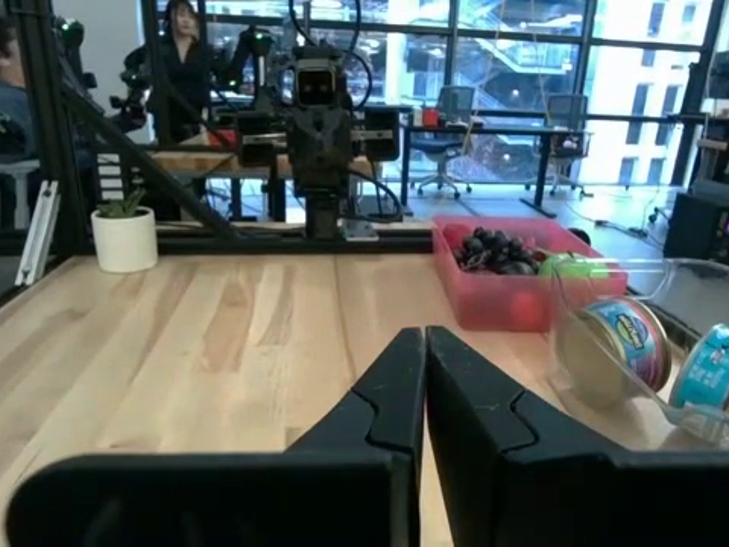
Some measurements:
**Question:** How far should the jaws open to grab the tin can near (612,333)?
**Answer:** Looks like 8.5 centimeters.

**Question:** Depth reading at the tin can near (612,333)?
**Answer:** Its depth is about 38.6 centimeters.

